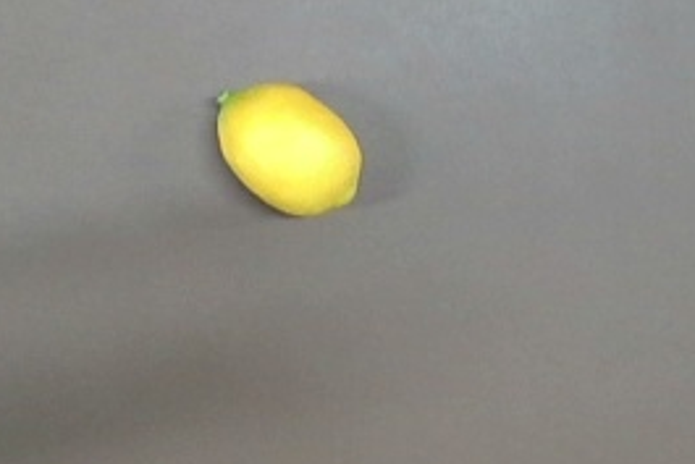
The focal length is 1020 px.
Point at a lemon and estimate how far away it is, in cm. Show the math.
Location: (287, 145)
Edges: (221, 148), (357, 148)
Size in the image = 357 - 221 = 136 px
Real size ≈ 7.6 cm
Depth = focal length * real size / size in the image = 1020 * 7.6 / 136 = 57.0 cm
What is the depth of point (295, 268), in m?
0.600
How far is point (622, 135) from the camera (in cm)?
58.8
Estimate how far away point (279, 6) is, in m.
0.587
